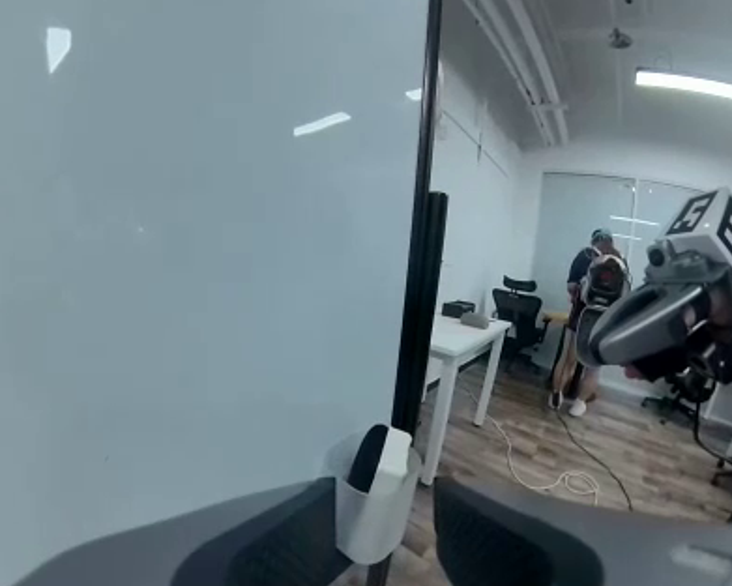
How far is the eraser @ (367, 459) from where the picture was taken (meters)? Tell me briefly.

The eraser @ (367, 459) lies at roughly 0.189 m from the camera.

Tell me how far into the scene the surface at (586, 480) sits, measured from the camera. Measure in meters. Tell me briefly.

From the lens, the surface at (586, 480) is about 1.191 m away.

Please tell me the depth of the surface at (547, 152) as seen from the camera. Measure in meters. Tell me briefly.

The surface at (547, 152) is at a depth of 2.821 m.

